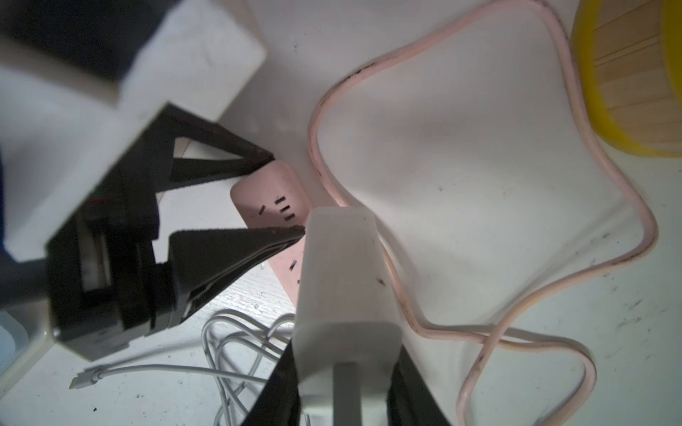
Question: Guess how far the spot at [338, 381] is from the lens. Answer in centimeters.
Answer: 6.8 centimeters

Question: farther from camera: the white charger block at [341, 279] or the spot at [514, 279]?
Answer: the spot at [514, 279]

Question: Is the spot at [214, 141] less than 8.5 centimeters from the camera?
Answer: no

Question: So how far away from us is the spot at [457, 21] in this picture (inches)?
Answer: 6.8 inches

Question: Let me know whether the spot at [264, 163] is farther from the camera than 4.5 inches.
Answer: yes

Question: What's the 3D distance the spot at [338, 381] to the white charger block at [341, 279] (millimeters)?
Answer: 26 millimeters

